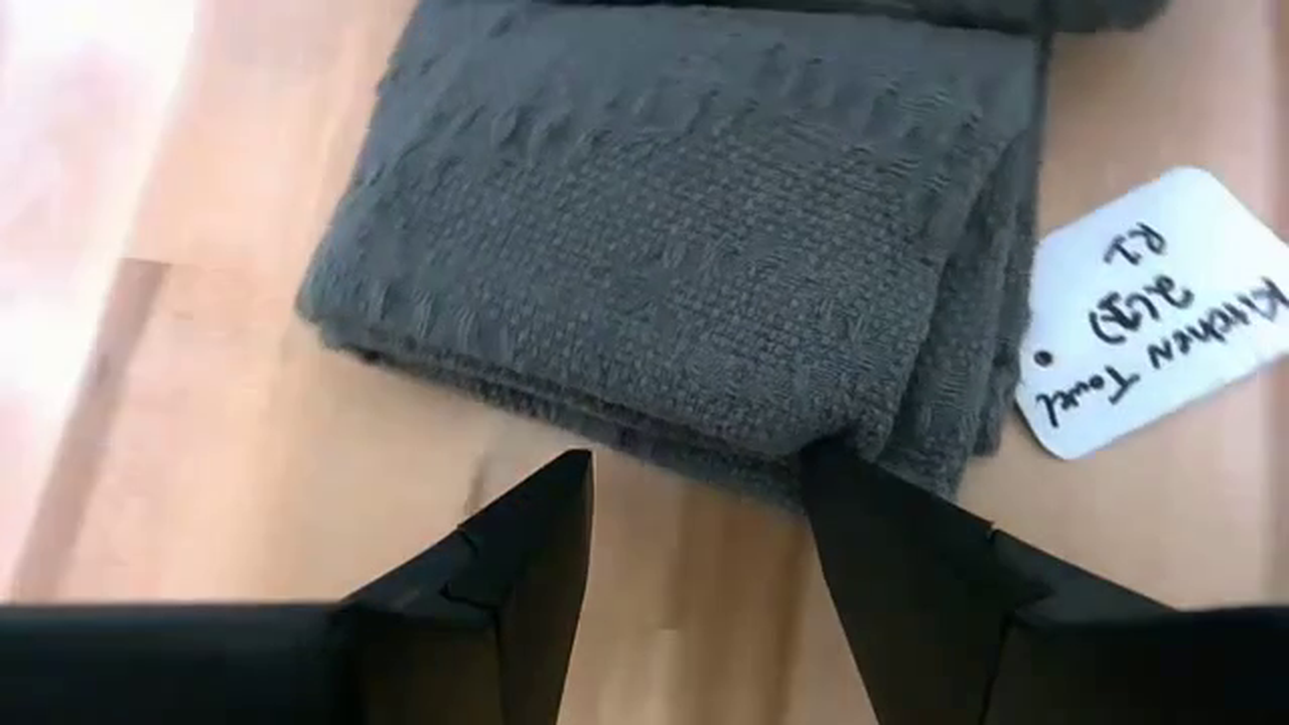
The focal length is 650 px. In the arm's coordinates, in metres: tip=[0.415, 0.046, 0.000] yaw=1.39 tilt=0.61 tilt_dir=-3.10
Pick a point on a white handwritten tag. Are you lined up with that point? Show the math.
White handwritten tag: at (1179, 303)
Spot straight below the gripper: (710, 482)
Gap right in the picture ≈ 0.081 m
Gap up in the picture ≈ 0.030 m
Picture right, in the arm's axes = (cos(yaw), sin(yaw)) = (cos(1.39), sin(1.39)) = (0.180, 0.984)
Picture up, in the arm's axes = (-sin(yaw), cos(yaw)) = (-0.984, 0.180)
Move = gap right × picture right + gap up × picture up = 0.081 × (0.180, 0.984) + 0.030 × (-0.984, 0.180) = (-0.015, 0.085) m
Goal = tip + move = (0.415, 0.046) + (-0.015, 0.085) = (0.400, 0.131) m
Length of the move = √((-0.015)² + 0.085²) = 0.086 m
Lined up (within 0.02 m)? 0.086 ≥ 0.02, so no
